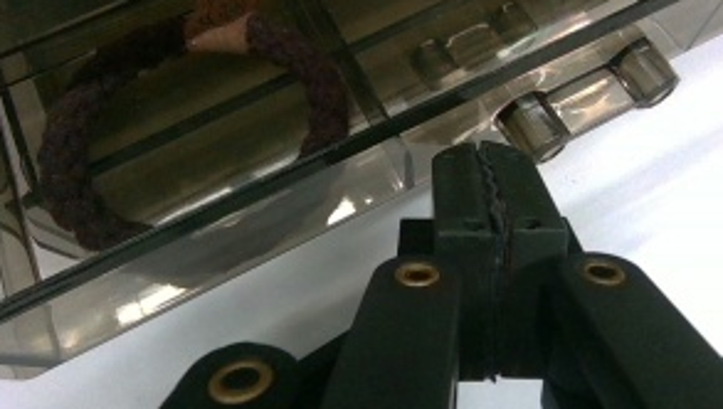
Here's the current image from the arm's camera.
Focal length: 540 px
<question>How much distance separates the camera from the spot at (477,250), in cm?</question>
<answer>7.3</answer>
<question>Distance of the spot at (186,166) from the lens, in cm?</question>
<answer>14.3</answer>
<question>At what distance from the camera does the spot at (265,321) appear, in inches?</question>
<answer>5.7</answer>
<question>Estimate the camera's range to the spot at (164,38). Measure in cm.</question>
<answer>16.1</answer>
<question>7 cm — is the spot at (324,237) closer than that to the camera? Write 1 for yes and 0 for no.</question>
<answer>0</answer>
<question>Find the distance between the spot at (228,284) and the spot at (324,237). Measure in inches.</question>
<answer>1.1</answer>
